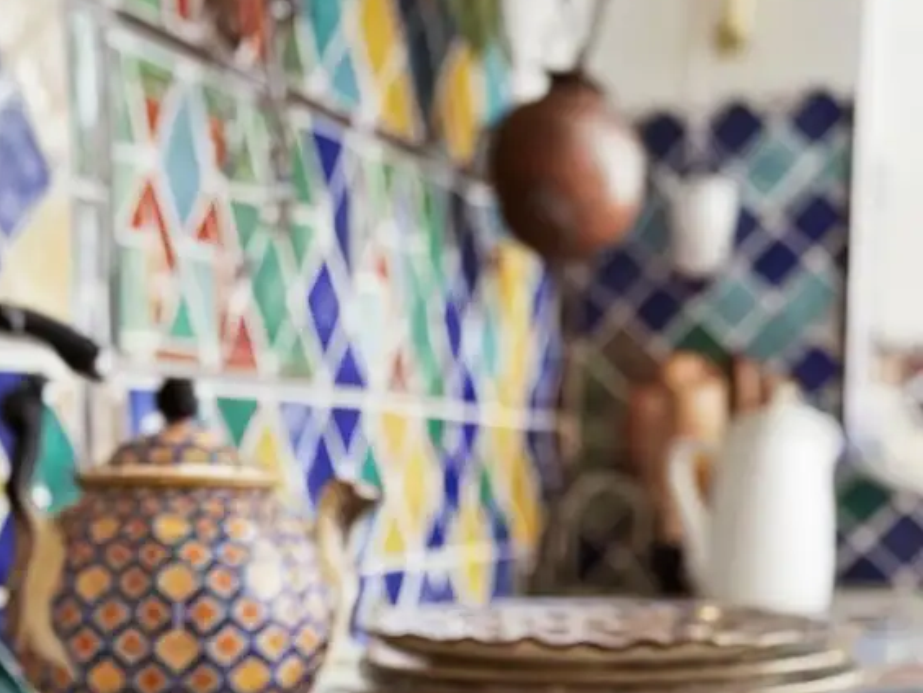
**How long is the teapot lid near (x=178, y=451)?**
I make the teapot lid near (x=178, y=451) about 0.10 m.

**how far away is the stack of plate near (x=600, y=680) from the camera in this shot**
1.31 m.

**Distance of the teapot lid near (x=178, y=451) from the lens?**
1.34 m from the camera.

